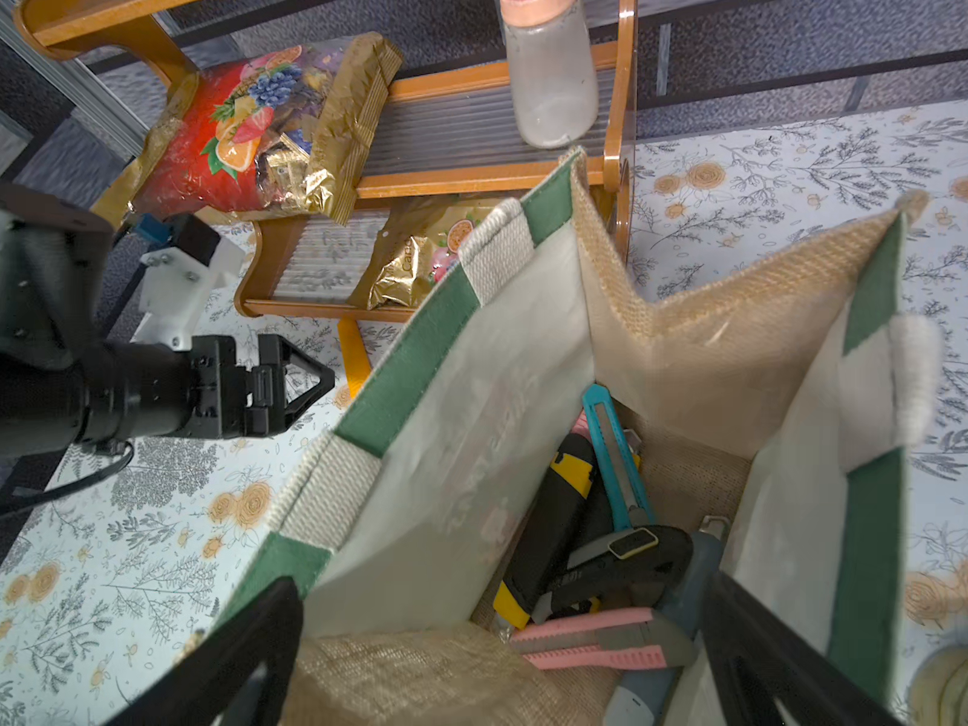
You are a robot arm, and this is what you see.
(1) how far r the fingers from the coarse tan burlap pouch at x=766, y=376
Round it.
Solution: Around 19 cm, I'd say.
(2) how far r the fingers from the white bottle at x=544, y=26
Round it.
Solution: Around 30 cm, I'd say.
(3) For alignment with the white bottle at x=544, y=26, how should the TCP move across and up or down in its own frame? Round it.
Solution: The gripper should go 3 cm to the right and 15 cm up.
